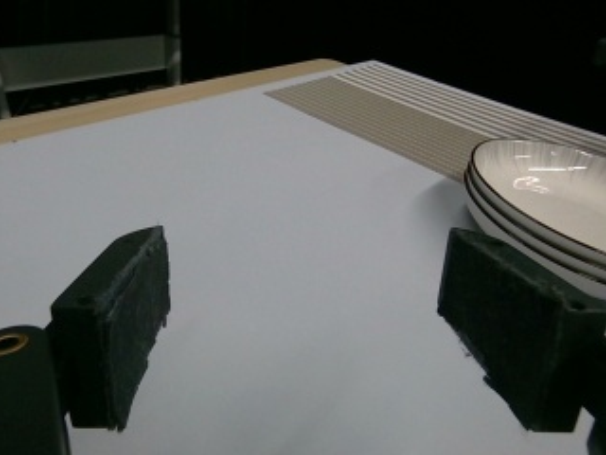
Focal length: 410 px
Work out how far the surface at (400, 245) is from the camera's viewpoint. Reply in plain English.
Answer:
0.309 meters, roughly.
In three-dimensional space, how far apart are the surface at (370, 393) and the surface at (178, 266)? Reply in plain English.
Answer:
That's roughly 0.131 meters.
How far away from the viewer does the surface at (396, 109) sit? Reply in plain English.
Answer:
Looks like 0.546 meters.
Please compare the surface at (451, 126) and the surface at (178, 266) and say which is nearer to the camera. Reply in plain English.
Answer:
The surface at (178, 266) is nearer the lens.
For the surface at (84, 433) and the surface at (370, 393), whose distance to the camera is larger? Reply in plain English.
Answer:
Looks like the surface at (370, 393).
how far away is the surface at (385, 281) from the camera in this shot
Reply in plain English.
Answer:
Close to 0.273 meters.
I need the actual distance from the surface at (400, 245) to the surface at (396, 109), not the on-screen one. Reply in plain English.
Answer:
They're about 0.295 meters apart.
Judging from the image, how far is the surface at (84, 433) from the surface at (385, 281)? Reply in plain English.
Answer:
The distance is about 0.189 meters.
